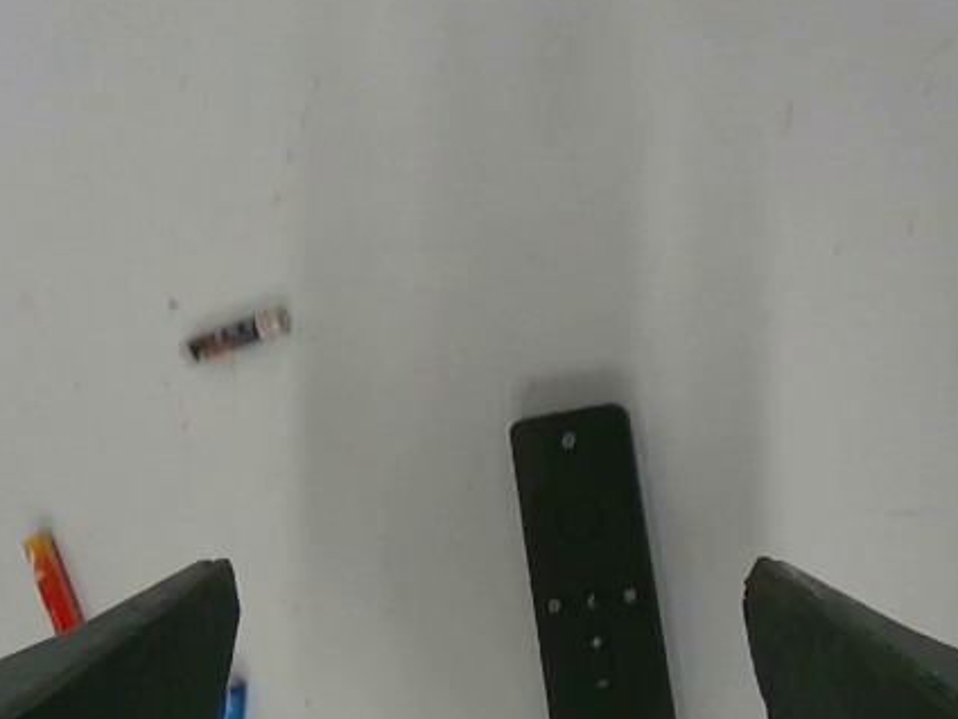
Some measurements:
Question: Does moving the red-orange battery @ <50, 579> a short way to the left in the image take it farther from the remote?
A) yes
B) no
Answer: A) yes

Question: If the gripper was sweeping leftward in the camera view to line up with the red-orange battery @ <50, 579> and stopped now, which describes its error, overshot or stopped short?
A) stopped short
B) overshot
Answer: A) stopped short

